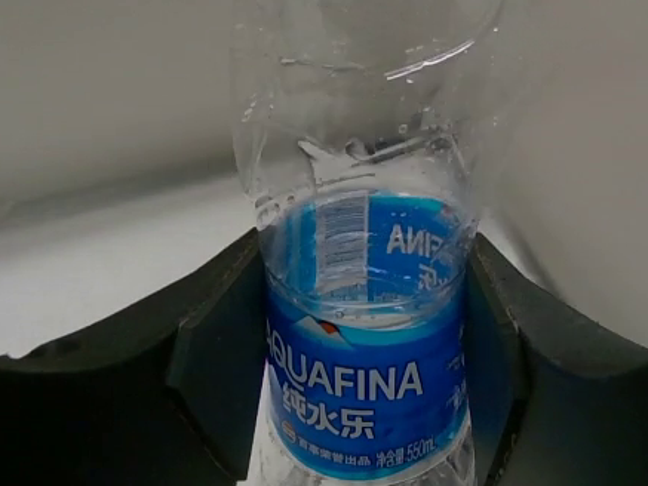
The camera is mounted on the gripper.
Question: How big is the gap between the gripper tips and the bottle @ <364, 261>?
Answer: About 31mm.

